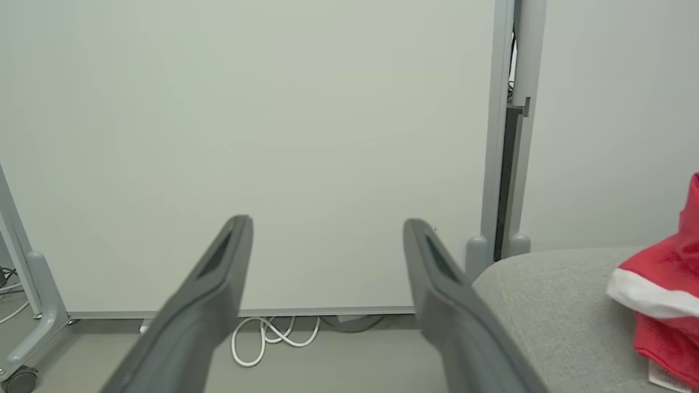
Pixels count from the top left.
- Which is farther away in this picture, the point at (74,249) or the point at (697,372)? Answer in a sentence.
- Seen from the camera, of the point at (74,249) and the point at (697,372) the further one is the point at (74,249).
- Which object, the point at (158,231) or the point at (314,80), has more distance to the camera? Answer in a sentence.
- Measured from the camera, the farther of the point at (158,231) and the point at (314,80) is the point at (158,231).
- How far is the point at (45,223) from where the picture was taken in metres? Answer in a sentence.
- From the lens, the point at (45,223) is about 0.788 metres away.
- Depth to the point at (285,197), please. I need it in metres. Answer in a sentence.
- The picture puts the point at (285,197) at a depth of 0.753 metres.
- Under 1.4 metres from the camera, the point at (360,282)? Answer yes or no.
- yes
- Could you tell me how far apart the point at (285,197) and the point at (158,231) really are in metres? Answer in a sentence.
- The distance of the point at (285,197) from the point at (158,231) is about 0.288 metres.
